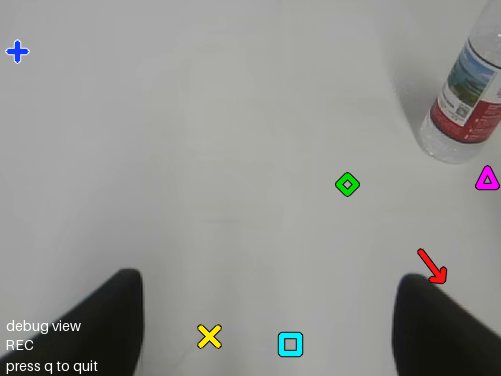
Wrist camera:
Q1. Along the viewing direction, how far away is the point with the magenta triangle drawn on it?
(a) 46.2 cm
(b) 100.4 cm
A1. (a)

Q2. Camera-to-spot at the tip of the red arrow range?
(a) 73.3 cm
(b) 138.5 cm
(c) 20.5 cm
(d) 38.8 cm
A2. (d)

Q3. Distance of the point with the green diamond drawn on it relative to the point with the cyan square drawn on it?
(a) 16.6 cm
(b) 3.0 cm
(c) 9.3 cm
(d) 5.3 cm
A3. (a)

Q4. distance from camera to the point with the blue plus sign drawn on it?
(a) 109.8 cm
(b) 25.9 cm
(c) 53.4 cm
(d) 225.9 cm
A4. (c)

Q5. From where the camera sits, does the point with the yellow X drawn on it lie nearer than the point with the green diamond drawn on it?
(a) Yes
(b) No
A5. (a)

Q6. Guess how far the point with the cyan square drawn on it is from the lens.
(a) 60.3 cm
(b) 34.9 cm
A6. (b)

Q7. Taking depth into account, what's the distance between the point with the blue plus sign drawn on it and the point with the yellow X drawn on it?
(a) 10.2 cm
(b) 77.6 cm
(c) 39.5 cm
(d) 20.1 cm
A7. (c)

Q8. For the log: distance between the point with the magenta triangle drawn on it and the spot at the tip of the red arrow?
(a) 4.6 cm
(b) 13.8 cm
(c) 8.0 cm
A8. (b)

